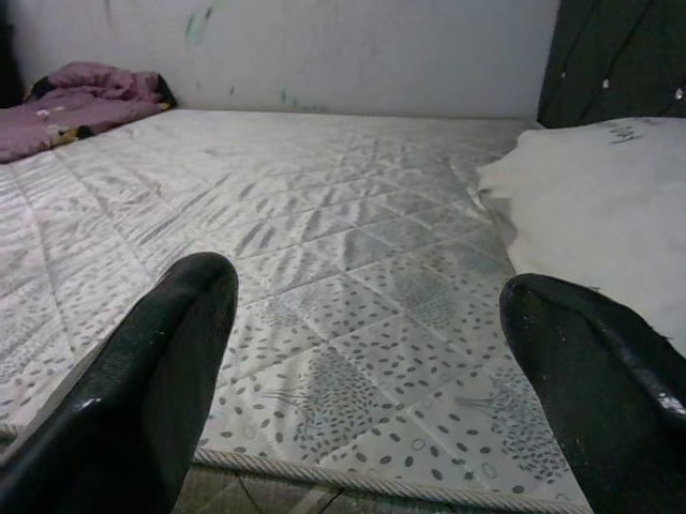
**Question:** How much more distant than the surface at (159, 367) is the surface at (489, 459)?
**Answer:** around 9.4 inches

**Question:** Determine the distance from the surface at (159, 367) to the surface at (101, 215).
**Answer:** around 27.9 inches

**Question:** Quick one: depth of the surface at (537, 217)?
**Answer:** around 18.4 inches

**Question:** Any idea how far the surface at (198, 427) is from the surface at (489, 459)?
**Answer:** around 10.8 inches

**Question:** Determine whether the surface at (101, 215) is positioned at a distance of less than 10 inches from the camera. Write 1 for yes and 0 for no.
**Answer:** 0

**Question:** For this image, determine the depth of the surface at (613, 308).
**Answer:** around 2.9 inches

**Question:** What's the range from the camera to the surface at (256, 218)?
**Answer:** around 26.1 inches

